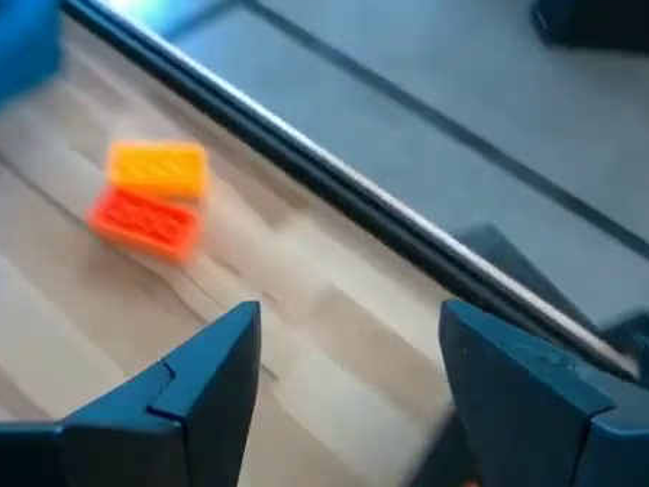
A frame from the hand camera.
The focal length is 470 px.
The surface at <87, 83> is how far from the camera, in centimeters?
39.4 centimeters
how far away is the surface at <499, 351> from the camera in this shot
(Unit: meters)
0.083 meters
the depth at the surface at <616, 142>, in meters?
1.784 meters
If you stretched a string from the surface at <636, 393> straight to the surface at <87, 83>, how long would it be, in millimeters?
437 millimeters
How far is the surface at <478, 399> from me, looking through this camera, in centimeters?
9.1 centimeters
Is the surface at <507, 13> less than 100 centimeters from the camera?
no
